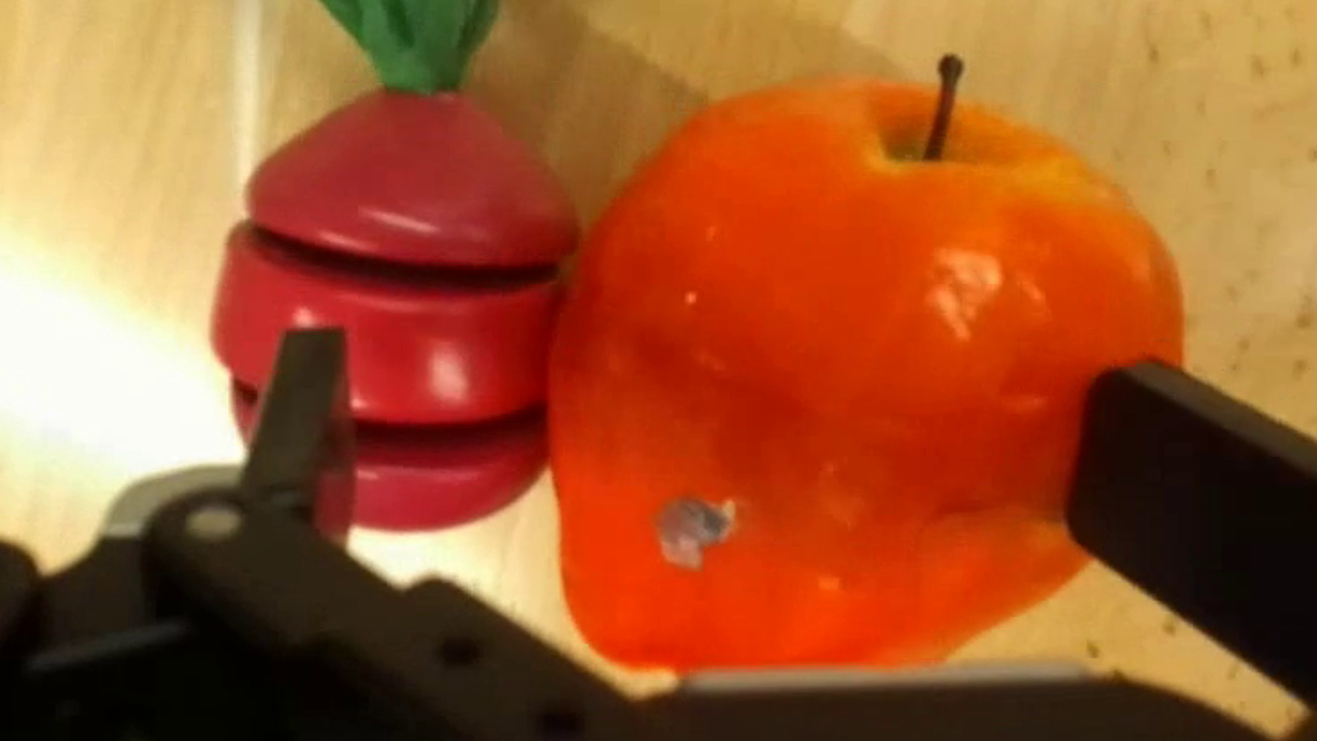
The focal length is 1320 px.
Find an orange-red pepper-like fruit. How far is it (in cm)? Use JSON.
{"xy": [853, 292], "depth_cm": 14.3}
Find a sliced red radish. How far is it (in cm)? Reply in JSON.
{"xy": [396, 328], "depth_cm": 16.9}
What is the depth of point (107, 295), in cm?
23.1
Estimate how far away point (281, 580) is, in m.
0.097
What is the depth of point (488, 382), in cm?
17.3
